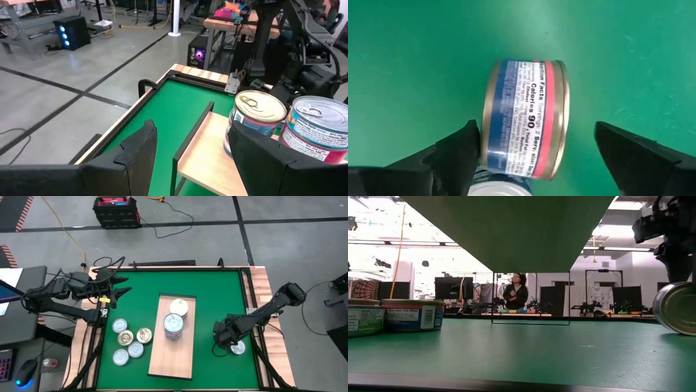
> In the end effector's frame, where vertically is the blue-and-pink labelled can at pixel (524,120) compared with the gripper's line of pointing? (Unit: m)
up 0.014 m
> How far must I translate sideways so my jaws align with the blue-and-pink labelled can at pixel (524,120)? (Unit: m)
left 0.010 m
